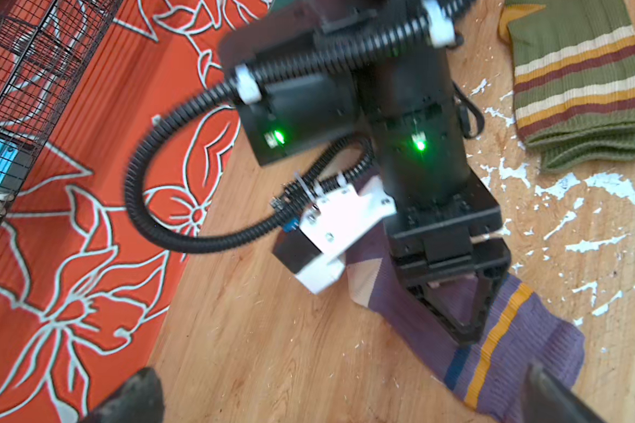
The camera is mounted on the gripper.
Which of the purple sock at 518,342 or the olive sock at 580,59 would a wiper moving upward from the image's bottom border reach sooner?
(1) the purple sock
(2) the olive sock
(1)
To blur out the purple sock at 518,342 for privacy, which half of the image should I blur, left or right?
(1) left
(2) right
(2)
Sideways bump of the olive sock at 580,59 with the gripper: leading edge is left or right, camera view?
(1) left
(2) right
(2)
